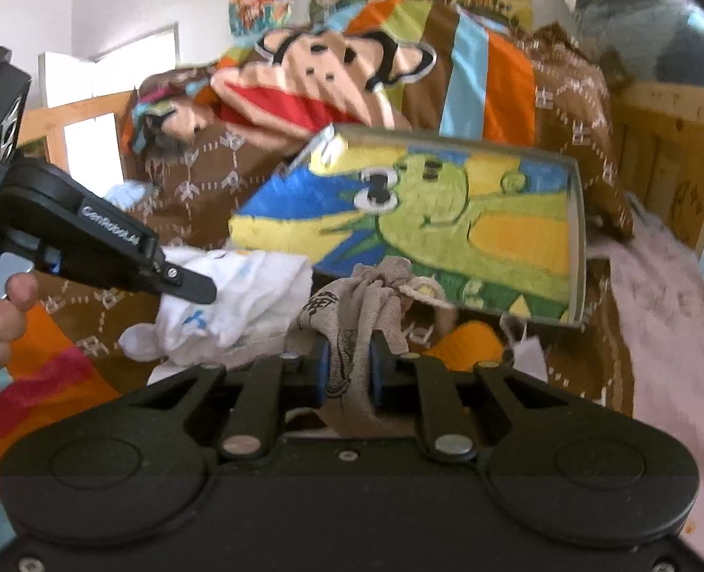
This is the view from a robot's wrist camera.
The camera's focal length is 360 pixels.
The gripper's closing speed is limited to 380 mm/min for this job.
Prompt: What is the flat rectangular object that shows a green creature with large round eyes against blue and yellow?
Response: A framed painting

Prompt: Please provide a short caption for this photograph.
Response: A black gripper holds a greyish-brown cloth in front of a colourful cartoon picture and a patterned blanket.

Prompt: Determine the distance from pixel 512,65 to the spot near 333,79. Measure in inches.
Response: 12.1

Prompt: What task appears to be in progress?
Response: Picking up or sorting cloth items

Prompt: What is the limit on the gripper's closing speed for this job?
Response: The gripper's closing speed is limited to 380 mm/min.

